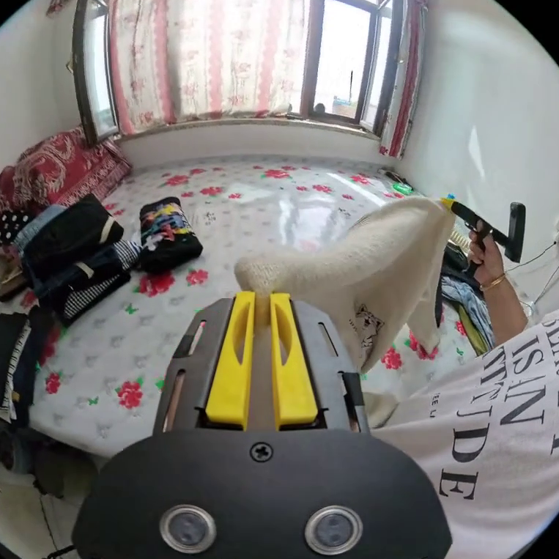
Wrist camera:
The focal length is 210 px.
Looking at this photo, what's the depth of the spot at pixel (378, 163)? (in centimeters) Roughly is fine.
Roughly 194 cm.
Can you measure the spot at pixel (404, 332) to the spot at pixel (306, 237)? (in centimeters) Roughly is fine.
Roughly 58 cm.
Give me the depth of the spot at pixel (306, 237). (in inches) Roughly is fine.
Roughly 37 in.
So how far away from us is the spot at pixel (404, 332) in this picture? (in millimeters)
Roughly 634 mm.
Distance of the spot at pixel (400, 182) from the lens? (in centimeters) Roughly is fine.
Roughly 180 cm.
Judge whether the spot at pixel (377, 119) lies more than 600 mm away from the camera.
Yes.
